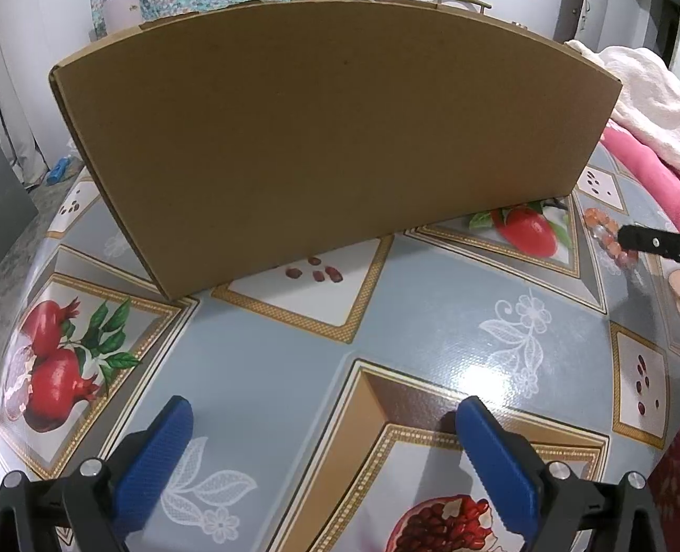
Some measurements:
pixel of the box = (335,139)
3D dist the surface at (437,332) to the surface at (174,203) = 114 millimeters
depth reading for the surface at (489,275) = 153 millimeters
